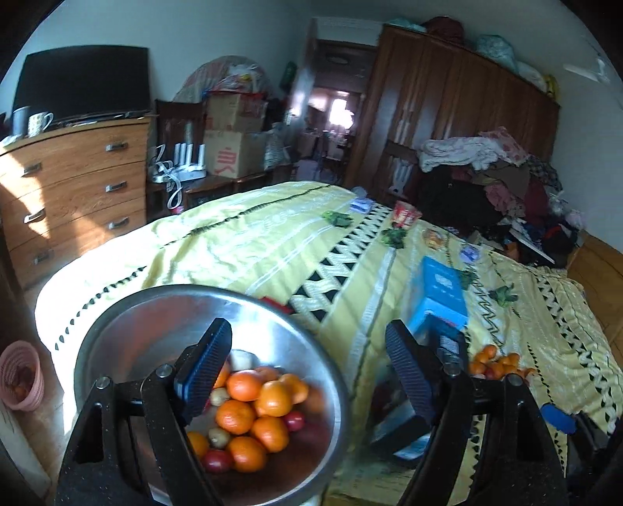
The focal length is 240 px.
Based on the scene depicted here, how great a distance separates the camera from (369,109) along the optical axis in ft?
5.758

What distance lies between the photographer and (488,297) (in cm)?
69.4

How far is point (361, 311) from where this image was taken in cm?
46.0

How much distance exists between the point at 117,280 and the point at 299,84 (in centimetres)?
228.9

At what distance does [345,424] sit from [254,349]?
0.164 metres

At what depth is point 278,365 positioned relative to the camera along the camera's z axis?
295 mm

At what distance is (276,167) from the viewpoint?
204.4cm

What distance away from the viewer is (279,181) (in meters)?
2.312

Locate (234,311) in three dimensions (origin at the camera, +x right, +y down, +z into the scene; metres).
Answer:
(-0.103, 0.070, 0.307)

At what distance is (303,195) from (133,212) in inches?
32.42

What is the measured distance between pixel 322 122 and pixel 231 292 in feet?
16.798

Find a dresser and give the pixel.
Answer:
(70, 187)

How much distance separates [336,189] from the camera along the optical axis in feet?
4.275

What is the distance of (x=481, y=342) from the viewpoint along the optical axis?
464 mm

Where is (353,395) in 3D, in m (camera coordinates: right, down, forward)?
(0.058, 0.188, 0.290)

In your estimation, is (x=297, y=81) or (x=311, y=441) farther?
(x=297, y=81)

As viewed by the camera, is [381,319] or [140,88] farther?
[140,88]

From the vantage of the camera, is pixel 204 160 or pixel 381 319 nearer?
pixel 381 319

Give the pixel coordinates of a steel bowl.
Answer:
(116, 331)
